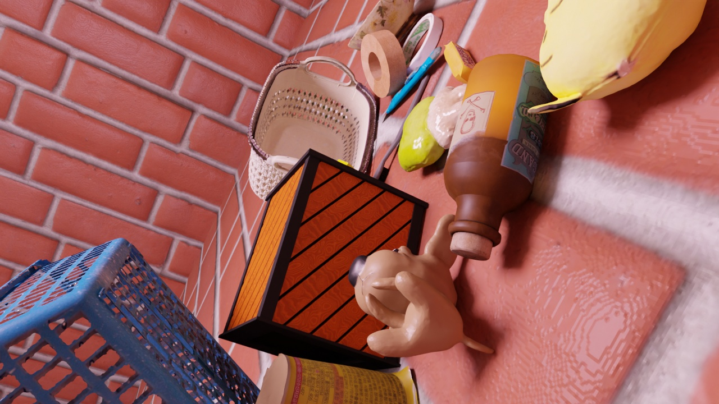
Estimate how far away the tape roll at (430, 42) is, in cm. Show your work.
Edge pixels: (441, 20), (406, 62)
Real span across the view: about 8.1 cm
Apparent span = sqrt((441 - 406)^2 + (62 - 20)^2) = 55 px
Focal length: about 520 px
Distance from the camera = focal length * real span / apparent span = 520 * 8.1 / 55 = 76.6 cm
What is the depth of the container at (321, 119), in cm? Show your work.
Edge pixels: (338, 60), (259, 198)
Real span across the view: about 24.9 cm
Apparent span = sqrt((338 - 259)^2 + (198 - 60)^2) = 159 px
Distance from the camera = focal length * real span / apparent span = 520 * 24.9 / 159 = 81.4 cm
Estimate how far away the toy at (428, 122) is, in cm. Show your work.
Edge pixels: (465, 83), (406, 171)
Real span across the view: about 11.3 cm
Apparent span = sqrt((465 - 406)^2 + (171 - 83)^2) = 106 px
Distance from the camera = focal length * real span / apparent span = 520 * 11.3 / 106 = 55.4 cm
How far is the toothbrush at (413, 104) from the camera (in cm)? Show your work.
Edge pixels: (429, 74), (376, 178)
Real span across the view: about 15.6 cm
Apparent span = sqrt((429 - 376)^2 + (178 - 74)^2) = 117 px
Distance from the camera = focal length * real span / apparent span = 520 * 15.6 / 117 = 69.3 cm
